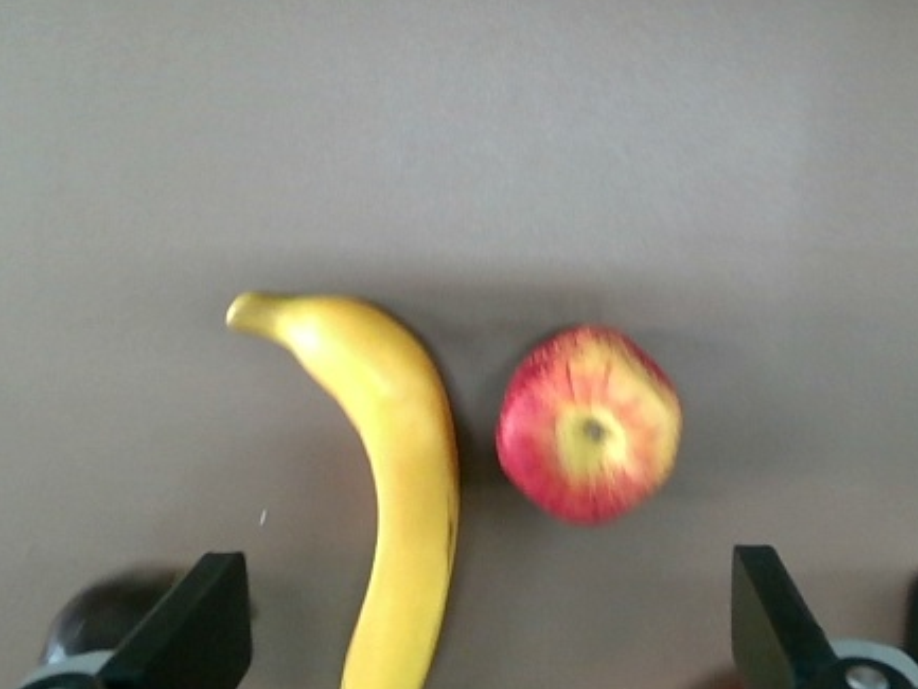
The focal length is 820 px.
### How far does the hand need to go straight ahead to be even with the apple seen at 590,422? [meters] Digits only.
0.14

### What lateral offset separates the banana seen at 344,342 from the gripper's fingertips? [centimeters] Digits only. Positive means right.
-7

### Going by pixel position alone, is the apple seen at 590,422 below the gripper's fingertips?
no

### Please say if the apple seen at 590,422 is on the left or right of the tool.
right

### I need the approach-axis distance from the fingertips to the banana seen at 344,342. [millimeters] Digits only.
162

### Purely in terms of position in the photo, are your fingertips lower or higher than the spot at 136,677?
higher

